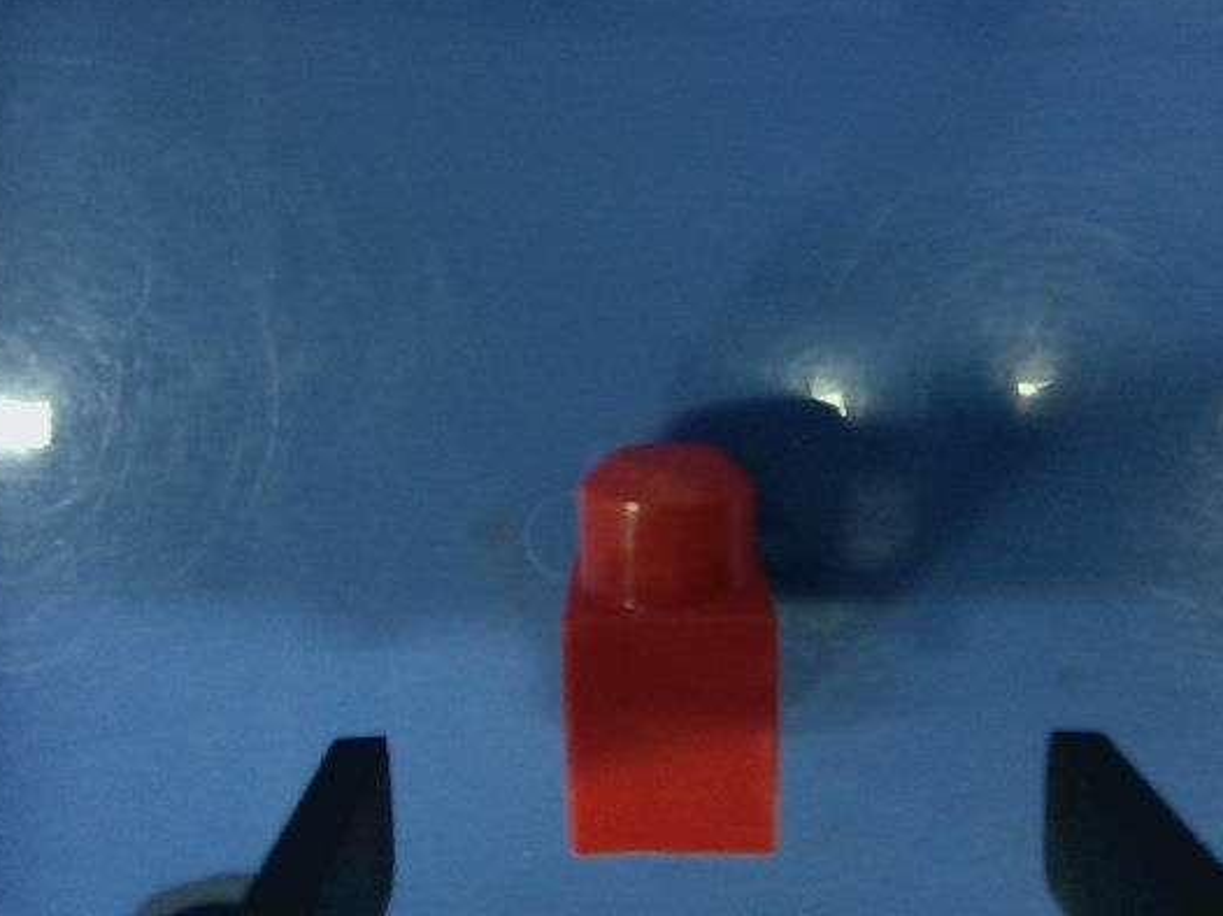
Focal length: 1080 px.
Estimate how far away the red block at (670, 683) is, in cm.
15.9
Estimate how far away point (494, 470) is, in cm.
18.3
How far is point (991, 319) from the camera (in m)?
0.175
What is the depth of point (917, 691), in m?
0.187
